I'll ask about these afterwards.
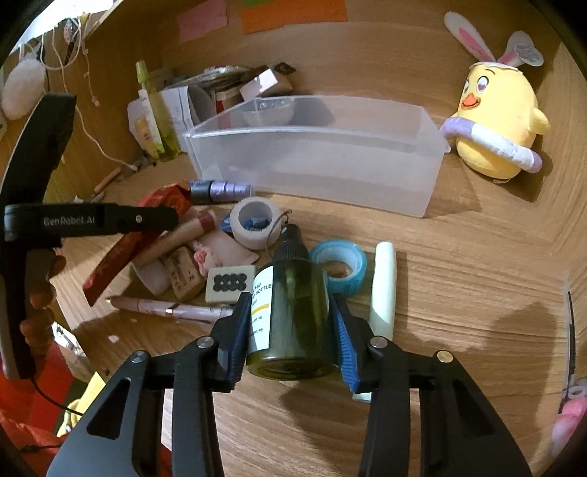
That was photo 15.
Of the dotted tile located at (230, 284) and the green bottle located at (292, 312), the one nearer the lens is the green bottle.
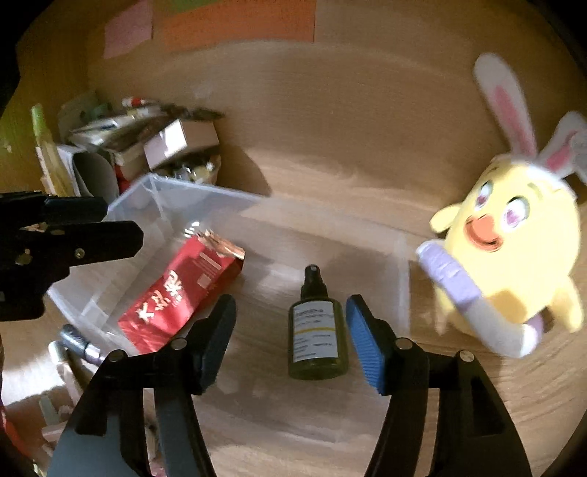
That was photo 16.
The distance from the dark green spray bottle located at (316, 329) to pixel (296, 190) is 20.1 centimetres.
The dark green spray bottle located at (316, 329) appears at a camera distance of 14.0 centimetres.
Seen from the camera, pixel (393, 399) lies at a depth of 5.0 centimetres.
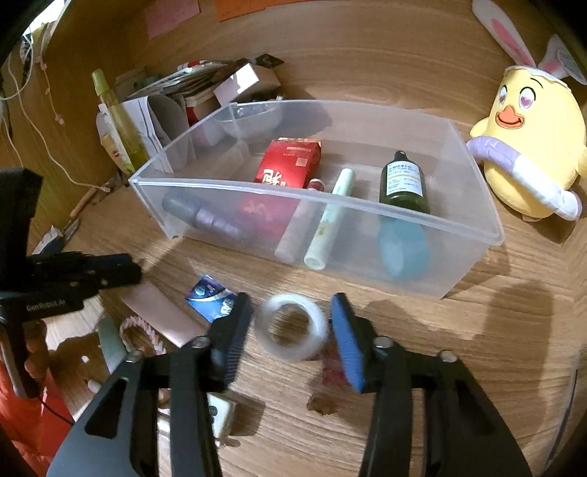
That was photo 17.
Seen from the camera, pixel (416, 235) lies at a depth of 9.5 centimetres.
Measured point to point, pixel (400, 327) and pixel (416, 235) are 6.7 centimetres apart.
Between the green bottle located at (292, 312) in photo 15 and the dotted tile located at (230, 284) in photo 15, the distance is 6.5 centimetres.
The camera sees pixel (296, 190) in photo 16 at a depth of 29.5 centimetres.
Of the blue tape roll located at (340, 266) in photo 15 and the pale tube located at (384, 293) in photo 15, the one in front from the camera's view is the pale tube.
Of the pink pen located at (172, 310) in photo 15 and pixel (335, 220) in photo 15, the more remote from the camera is pixel (335, 220) in photo 15.
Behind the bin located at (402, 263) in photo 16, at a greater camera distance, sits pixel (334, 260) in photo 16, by 6.0 centimetres.
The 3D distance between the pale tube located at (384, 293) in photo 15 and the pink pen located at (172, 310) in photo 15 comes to 13.9 centimetres.
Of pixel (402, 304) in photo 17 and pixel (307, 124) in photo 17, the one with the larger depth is pixel (307, 124) in photo 17.
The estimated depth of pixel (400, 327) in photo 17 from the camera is 12.7 centimetres.
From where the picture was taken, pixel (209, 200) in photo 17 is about 13.8 centimetres away.
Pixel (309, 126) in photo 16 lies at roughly 23.3 centimetres from the camera.
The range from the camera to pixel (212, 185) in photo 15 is 22.6 centimetres.
